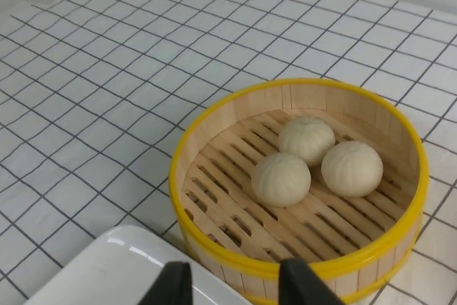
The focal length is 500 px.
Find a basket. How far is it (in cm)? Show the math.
Location: (352, 234)
Endpoints: (173, 205), (428, 180)
Apparent size = √((428 - 173)² + (205 - 180)²) = 256 px
Real size ≈ 20.6 cm
Depth = focal length × real size / apparent size = 500 × 20.6 / 256 = 40.2 cm
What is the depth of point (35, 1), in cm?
86.8
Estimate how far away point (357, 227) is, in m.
0.426
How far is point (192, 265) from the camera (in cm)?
43.4
